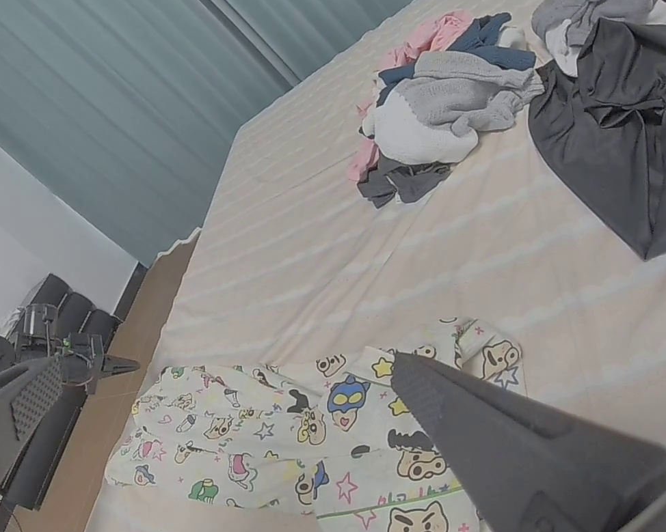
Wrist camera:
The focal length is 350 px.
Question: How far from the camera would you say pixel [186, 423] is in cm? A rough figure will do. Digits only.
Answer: 48

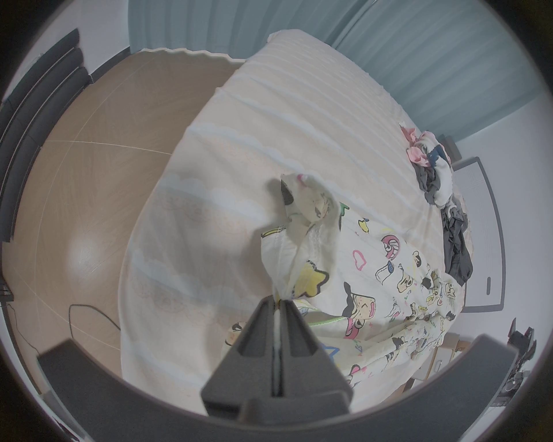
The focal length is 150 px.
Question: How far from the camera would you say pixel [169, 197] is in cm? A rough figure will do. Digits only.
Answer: 12

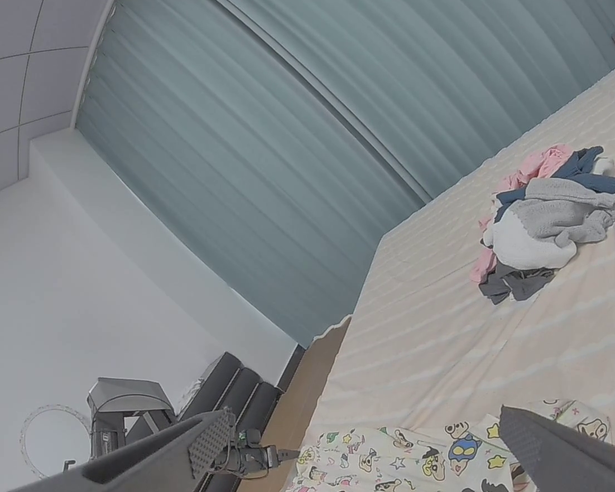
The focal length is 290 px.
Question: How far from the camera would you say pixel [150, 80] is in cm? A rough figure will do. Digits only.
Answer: 175

